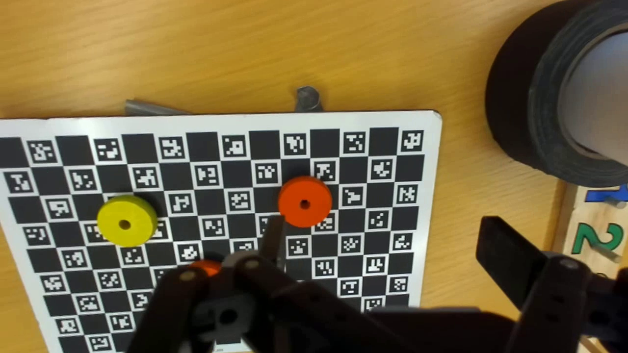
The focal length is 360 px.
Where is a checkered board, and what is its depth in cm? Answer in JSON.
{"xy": [344, 120], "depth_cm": 23.6}
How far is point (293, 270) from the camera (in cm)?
27.6
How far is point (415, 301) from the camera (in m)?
0.298
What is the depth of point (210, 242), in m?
0.261
